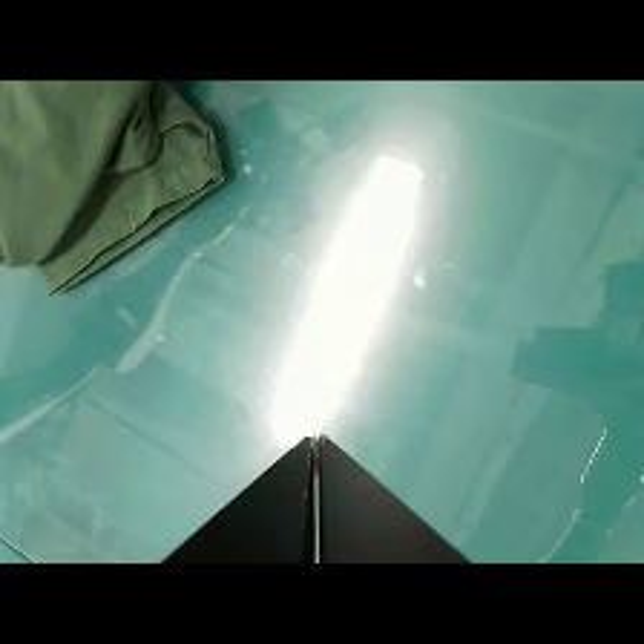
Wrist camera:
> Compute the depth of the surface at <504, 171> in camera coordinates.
37cm
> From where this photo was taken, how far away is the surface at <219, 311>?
46cm
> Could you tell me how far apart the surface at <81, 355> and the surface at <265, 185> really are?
20cm
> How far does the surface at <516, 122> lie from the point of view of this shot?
37cm
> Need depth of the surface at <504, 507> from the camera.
40cm
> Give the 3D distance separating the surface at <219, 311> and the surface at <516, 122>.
22cm
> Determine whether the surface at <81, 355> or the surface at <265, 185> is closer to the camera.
the surface at <265, 185>
